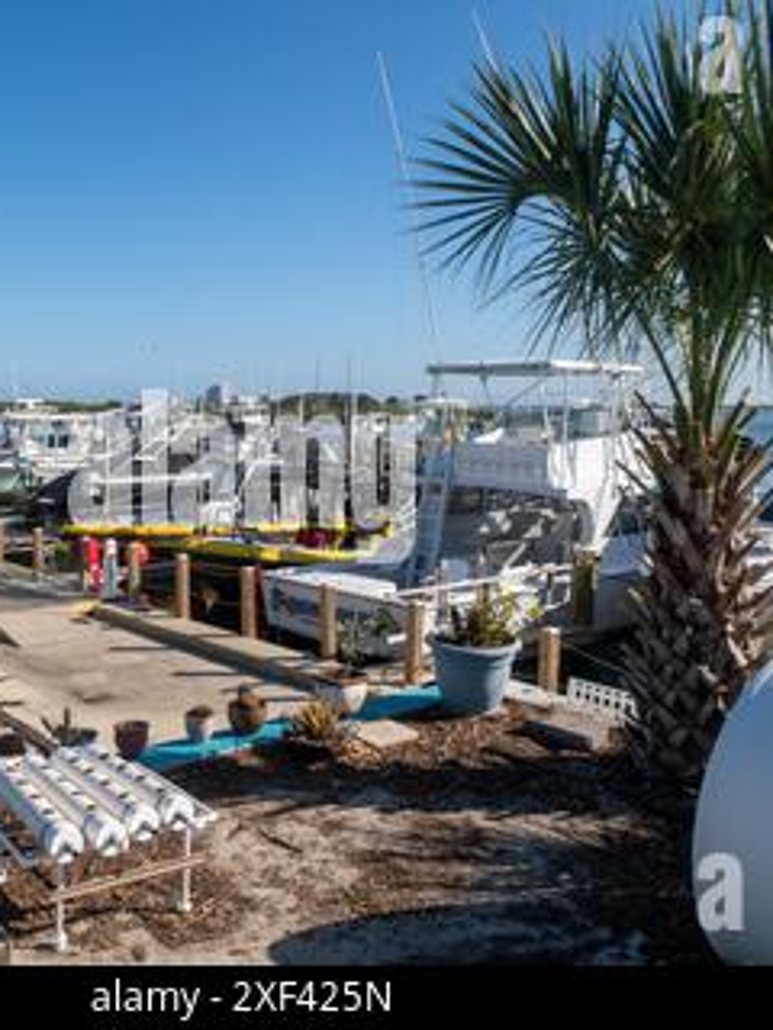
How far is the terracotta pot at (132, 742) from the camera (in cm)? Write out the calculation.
Opposite edges: (131, 719), (131, 760)
Real size ≈ 32.2 cm
Size in pixels = 760 − 719 = 41 px
Focal length ≈ 980 px
Depth = focal length × real size / size in pixels = 980 × 32.2 / 41 = 769.7 cm
